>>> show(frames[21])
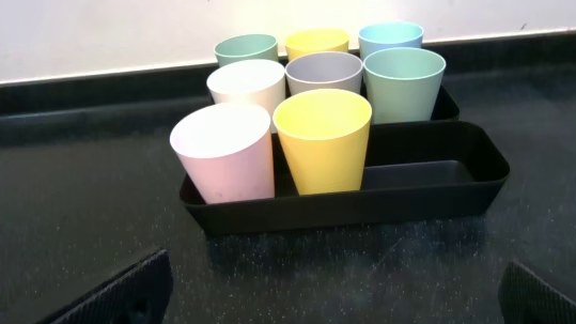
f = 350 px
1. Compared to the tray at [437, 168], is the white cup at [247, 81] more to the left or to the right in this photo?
Left
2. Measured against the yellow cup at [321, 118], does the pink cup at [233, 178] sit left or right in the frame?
Left
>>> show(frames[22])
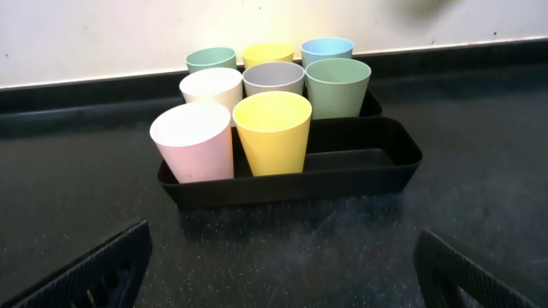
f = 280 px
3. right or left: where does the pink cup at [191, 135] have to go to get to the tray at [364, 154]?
Right
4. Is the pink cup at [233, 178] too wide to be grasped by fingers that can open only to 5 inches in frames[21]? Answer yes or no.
No
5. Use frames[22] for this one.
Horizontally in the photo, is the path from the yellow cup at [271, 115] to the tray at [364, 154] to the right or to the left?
Right
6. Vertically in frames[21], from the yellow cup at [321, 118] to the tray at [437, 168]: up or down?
Down
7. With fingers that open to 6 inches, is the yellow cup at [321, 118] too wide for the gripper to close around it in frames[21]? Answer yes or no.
No
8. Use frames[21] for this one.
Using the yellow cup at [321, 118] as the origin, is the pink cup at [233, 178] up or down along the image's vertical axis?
Down
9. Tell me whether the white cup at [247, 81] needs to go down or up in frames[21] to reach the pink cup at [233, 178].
Down
